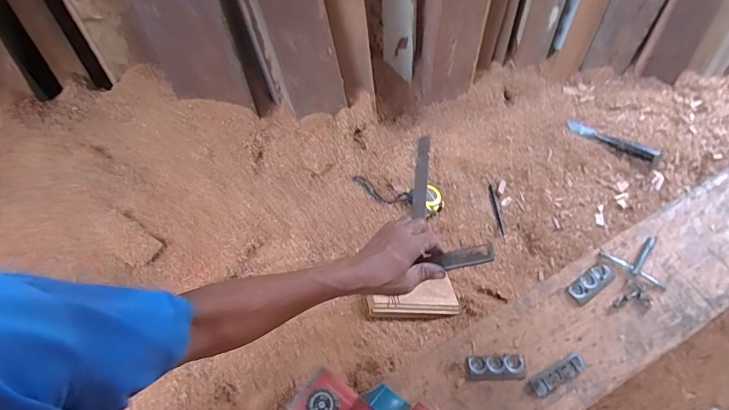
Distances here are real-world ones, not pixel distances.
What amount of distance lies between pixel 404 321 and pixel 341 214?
23.6 centimetres

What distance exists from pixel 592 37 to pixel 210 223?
1.078 metres

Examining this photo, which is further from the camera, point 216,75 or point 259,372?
point 216,75

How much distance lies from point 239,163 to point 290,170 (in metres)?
0.099

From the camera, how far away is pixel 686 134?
1.145 metres

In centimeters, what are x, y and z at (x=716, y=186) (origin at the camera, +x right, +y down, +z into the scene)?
(61.2, -3.2, 75.2)

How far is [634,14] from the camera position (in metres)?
1.101

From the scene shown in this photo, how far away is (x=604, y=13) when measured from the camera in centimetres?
110.8

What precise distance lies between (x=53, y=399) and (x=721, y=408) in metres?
1.460

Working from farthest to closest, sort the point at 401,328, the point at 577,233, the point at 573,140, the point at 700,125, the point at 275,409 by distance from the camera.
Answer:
the point at 700,125, the point at 573,140, the point at 577,233, the point at 401,328, the point at 275,409

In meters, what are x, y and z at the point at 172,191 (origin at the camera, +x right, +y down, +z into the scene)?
(-0.334, -0.023, 0.751)

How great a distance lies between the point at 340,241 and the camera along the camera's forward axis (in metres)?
0.796

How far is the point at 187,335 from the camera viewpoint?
0.459 meters

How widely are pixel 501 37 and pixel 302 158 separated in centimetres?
62.2

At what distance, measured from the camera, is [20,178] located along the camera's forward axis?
0.690 m

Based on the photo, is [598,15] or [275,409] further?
[598,15]

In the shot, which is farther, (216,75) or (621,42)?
(621,42)

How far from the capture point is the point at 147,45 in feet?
2.482

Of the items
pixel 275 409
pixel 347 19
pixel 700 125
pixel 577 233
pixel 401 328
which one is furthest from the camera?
pixel 700 125

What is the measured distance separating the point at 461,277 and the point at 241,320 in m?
0.459

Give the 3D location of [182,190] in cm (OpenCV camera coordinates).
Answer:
(-31.8, -2.5, 75.4)

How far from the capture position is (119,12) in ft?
2.324

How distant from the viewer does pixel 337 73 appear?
871 millimetres
